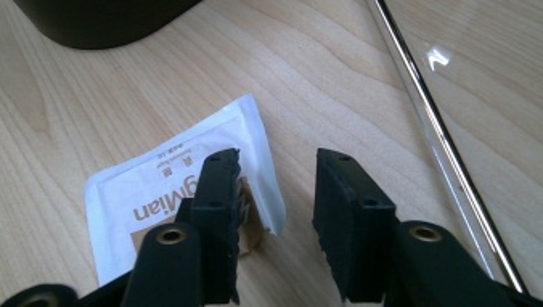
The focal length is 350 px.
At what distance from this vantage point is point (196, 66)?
5.60 inches

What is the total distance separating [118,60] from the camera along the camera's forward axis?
146mm

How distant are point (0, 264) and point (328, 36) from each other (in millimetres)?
147

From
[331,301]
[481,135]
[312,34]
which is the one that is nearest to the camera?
[331,301]

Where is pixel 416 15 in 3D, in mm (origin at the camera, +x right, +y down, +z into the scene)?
(60, -57, 148)

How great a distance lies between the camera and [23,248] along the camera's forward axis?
11.2 centimetres

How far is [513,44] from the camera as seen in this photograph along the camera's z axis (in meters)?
0.139

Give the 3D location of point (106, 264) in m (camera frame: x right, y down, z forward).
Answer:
(-0.046, 0.031, 0.095)

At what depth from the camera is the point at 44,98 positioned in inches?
5.49

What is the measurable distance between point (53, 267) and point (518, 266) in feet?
0.466

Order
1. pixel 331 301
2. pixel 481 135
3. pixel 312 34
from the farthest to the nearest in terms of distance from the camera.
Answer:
pixel 312 34 > pixel 481 135 > pixel 331 301

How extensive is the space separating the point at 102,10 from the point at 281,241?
0.111 m

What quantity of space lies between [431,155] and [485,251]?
0.033 metres

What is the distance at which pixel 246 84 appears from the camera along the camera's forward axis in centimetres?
13.7

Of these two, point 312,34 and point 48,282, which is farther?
point 312,34

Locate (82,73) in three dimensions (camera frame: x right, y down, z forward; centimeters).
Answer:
(-8.1, -3.5, 14.4)

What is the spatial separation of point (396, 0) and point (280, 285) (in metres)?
0.125

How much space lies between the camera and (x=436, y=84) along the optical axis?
0.435ft

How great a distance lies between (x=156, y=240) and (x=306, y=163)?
68mm

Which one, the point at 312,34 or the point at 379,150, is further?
the point at 312,34

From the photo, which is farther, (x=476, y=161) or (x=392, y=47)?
(x=392, y=47)

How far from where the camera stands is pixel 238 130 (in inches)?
4.82

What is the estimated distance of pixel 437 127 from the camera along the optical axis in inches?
4.91
